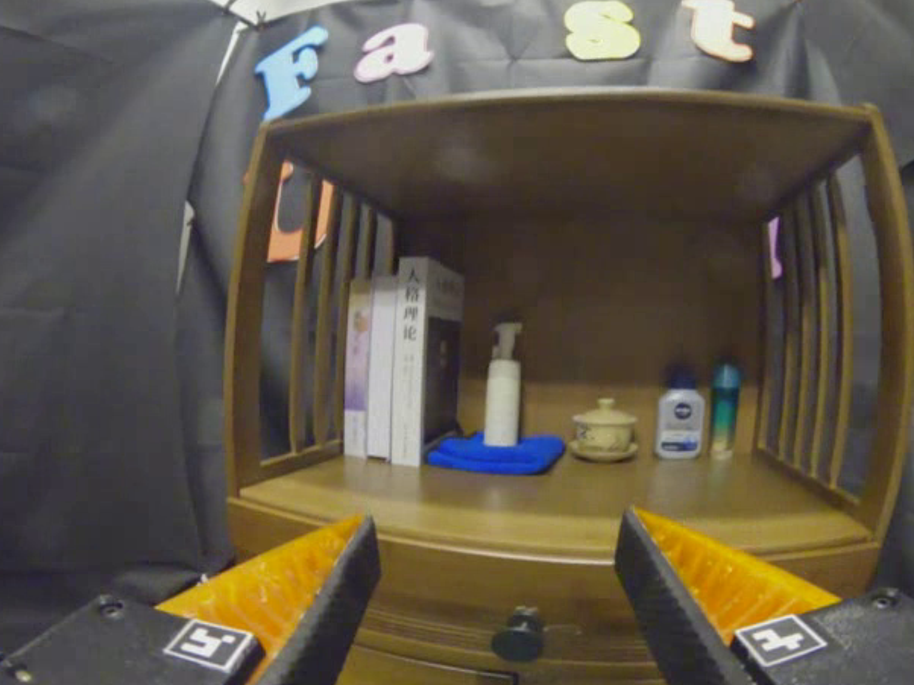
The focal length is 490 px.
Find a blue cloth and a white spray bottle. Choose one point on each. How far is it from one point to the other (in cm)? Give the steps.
Blue cloth: at (459, 453), depth ≈ 53.1 cm
White spray bottle: at (506, 369), depth ≈ 62.0 cm
Difference across the image ≈ 11.3 cm
Depth difference = 62.0 - 53.1 = 8.9 cm
Distance = sqrt(difference across the image^2 + depth difference^2) = sqrt(11.3^2 + 8.9^2) = 14.4 cm
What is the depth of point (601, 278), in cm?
64.9
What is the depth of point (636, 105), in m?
0.34
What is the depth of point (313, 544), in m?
0.12
